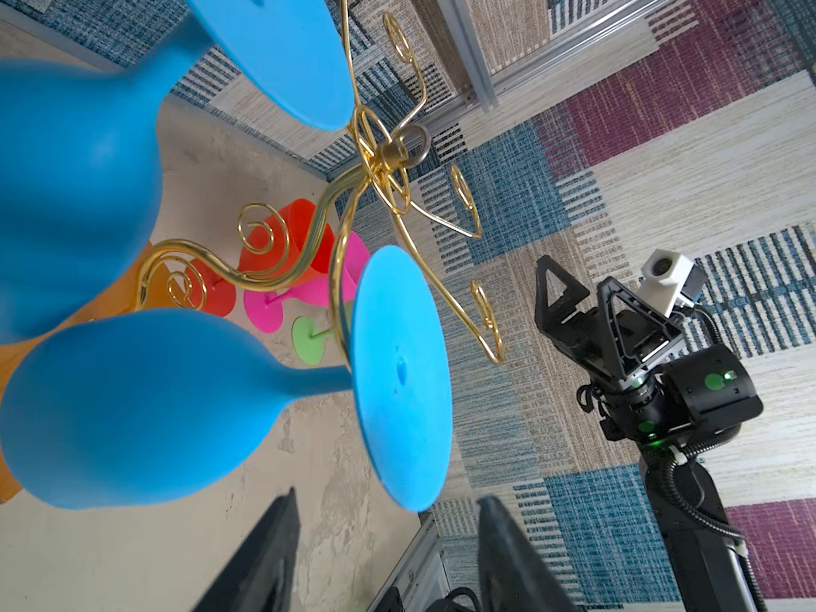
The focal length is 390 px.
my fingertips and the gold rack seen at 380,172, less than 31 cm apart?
yes
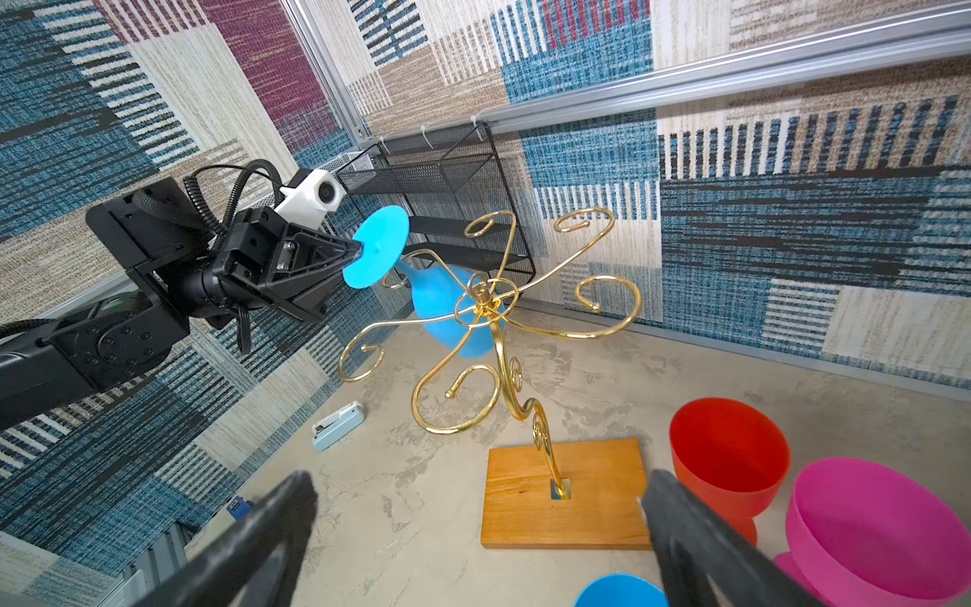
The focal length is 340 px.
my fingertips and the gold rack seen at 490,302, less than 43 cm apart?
yes
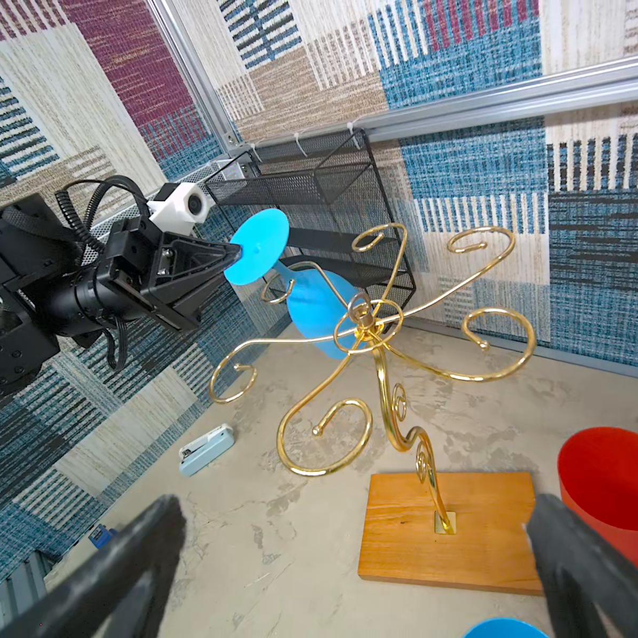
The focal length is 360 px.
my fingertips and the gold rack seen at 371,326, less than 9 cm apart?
no
